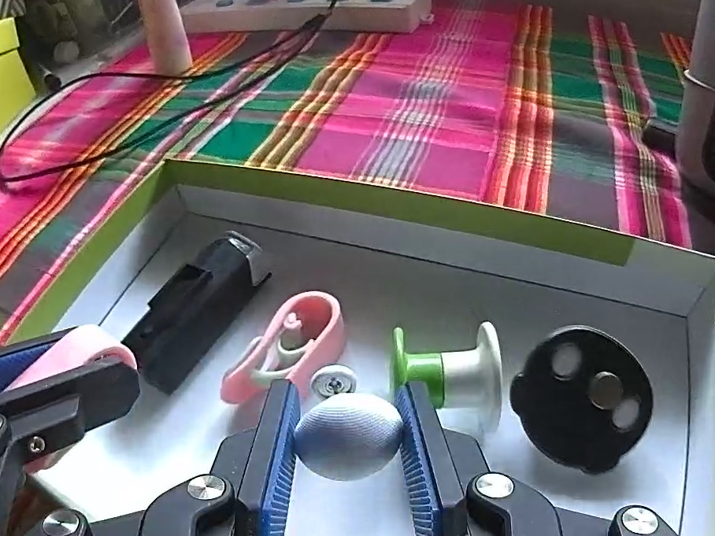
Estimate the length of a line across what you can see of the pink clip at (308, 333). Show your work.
Real span ≈ 4.1 cm
Edges: (258, 393), (337, 300)
Span in the image = sqrt((337 - 258)^2 + (393 - 300)^2) = 122 px
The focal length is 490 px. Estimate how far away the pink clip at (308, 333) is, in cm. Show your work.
Depth = focal length * real span / span in the image = 490 * 4.1 / 122 = 16.5 cm
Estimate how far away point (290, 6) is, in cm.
38.4
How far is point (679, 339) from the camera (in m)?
0.152
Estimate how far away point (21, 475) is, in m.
0.086
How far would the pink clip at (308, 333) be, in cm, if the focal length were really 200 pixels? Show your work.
Depth = focal length * real span / span in the image = 200 * 4.1 / 122 = 6.7 cm
